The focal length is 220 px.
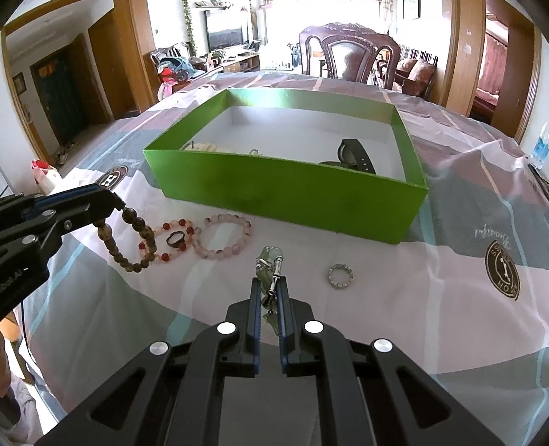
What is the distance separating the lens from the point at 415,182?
169 mm

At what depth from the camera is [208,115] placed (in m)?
0.302

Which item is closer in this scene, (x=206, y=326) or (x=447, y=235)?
(x=206, y=326)

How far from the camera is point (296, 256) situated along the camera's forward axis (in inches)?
7.68

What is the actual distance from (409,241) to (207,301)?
0.197 metres

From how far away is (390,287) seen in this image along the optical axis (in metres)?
0.167

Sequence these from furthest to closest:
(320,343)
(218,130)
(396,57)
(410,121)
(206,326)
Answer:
(396,57)
(410,121)
(218,130)
(206,326)
(320,343)

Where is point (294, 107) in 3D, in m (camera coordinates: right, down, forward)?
(0.032, -0.181, 0.318)

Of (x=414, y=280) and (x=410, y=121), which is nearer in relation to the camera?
(x=414, y=280)

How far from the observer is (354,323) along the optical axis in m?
0.151

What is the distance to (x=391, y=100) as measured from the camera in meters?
0.489

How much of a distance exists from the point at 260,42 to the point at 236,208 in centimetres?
578.3

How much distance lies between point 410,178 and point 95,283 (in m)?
0.342

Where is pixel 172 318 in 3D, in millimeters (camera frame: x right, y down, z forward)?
(-84, 78, 159)

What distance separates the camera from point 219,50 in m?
3.053

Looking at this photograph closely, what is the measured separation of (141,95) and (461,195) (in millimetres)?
3586

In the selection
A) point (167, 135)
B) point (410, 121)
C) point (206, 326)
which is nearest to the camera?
point (206, 326)

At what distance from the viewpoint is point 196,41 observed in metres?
2.711

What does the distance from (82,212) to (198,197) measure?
15.1 centimetres

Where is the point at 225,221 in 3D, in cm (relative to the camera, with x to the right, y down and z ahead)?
(-5.0, -0.2, 22.5)

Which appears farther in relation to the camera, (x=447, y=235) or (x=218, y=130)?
(x=218, y=130)

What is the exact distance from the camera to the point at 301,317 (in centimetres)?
8.2

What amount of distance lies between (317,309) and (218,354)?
117 mm
